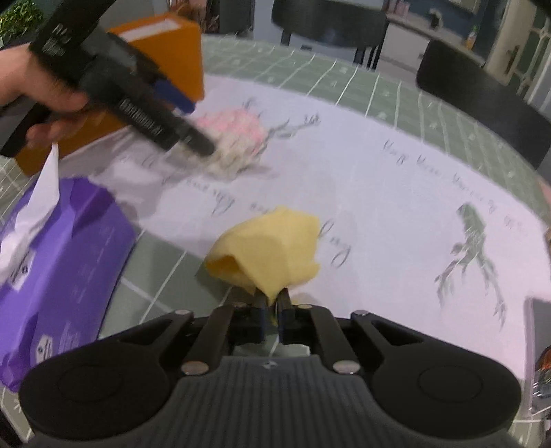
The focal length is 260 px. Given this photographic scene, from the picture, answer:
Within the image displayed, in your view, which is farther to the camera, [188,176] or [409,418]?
[188,176]

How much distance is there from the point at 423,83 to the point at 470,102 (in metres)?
0.126

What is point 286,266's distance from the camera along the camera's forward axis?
135 mm

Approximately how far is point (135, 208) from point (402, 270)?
0.247 metres

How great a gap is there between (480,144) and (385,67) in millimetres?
1559

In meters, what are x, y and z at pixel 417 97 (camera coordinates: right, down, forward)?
(0.284, -0.267, 0.396)

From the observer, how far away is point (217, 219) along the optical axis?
216mm

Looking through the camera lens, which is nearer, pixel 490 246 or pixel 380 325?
pixel 380 325

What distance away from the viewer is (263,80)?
1.191 ft

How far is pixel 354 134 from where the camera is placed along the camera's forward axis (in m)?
0.298

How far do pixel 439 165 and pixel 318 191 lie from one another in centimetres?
19.4

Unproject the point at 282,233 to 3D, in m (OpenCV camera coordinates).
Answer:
(0.006, 0.000, 0.145)

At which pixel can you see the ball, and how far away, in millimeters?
(238, 138), 234 millimeters

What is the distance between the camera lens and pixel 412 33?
3.697 ft

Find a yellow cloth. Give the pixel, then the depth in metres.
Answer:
(272,248), 0.138 metres

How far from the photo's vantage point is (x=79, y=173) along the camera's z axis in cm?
23.7

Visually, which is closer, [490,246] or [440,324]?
[440,324]

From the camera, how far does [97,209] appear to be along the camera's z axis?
130mm

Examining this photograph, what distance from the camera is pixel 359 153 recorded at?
0.280 metres

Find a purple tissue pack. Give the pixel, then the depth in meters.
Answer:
[59, 262], 0.105 meters
